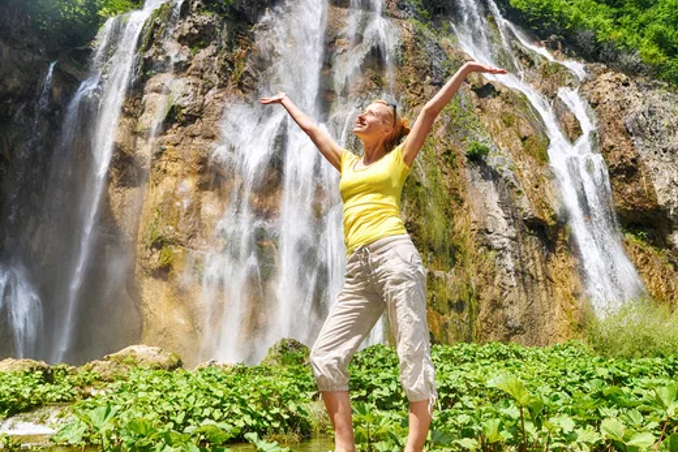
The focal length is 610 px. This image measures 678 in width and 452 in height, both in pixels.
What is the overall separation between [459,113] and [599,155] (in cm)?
529

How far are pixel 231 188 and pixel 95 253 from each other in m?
4.37

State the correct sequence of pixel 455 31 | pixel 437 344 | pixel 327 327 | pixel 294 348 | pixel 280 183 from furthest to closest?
1. pixel 455 31
2. pixel 280 183
3. pixel 437 344
4. pixel 294 348
5. pixel 327 327

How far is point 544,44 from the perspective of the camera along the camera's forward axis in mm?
28821

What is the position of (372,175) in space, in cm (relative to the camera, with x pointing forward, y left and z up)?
(359, -20, 30)

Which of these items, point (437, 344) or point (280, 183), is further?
point (280, 183)

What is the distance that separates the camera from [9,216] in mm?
18205

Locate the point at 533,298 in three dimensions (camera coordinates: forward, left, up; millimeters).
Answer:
(17402, -5583, -2091)

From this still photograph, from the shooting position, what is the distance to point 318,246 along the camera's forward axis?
16750 millimetres

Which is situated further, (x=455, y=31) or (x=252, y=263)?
(x=455, y=31)

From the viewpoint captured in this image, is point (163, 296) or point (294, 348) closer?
point (294, 348)

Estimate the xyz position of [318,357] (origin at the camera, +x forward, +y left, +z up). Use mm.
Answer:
(3351, 110, -721)

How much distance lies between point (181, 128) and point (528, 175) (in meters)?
11.1

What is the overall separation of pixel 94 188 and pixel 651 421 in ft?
57.7

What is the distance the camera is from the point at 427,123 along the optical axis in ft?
11.9

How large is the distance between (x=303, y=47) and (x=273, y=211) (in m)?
7.79

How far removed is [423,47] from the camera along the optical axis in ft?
73.3

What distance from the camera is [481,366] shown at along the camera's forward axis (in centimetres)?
902

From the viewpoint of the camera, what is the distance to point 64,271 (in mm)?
17817

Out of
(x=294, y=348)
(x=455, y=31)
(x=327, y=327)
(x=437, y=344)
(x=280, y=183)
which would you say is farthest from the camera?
(x=455, y=31)

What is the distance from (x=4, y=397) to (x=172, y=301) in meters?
8.72

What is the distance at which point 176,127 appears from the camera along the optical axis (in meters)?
18.7

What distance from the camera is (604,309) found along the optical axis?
16109 millimetres
